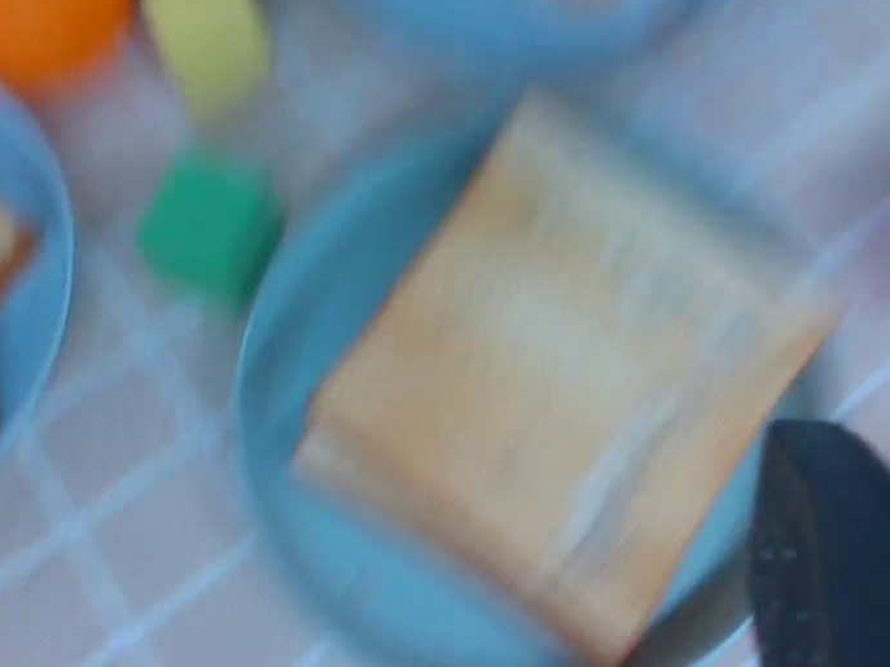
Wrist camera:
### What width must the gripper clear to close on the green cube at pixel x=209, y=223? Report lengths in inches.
1.6 inches.

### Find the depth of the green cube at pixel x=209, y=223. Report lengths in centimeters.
35.7 centimeters.

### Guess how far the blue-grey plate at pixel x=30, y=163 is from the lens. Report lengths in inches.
15.6 inches.

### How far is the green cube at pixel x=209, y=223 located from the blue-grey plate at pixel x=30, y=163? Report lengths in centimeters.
8.1 centimeters.

